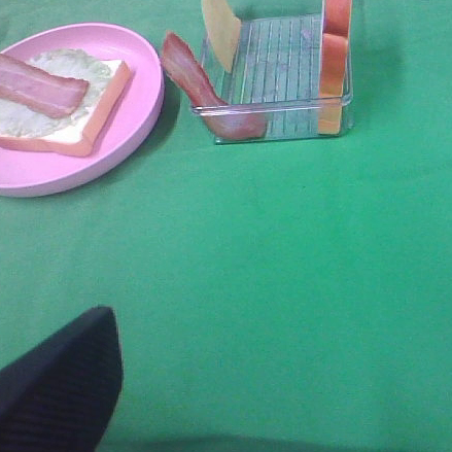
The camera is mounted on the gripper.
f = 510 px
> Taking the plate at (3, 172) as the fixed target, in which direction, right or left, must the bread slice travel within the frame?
left
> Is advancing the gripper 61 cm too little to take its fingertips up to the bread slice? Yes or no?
no
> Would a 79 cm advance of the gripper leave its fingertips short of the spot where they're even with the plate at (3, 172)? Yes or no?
no
